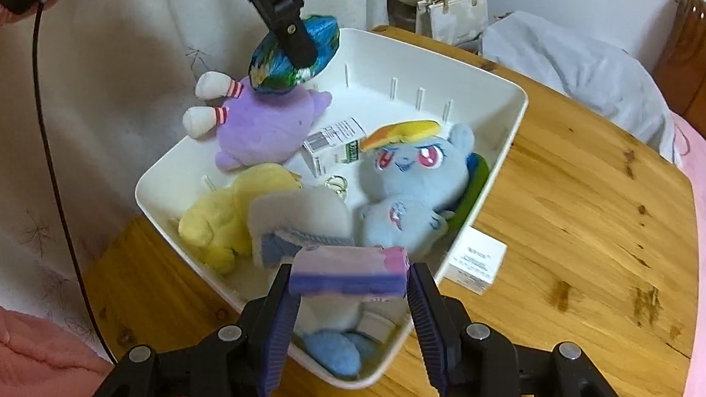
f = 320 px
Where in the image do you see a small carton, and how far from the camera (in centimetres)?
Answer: <335, 146>, 31 cm
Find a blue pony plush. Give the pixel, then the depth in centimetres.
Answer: <412, 187>, 24 cm
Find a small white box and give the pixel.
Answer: <478, 259>
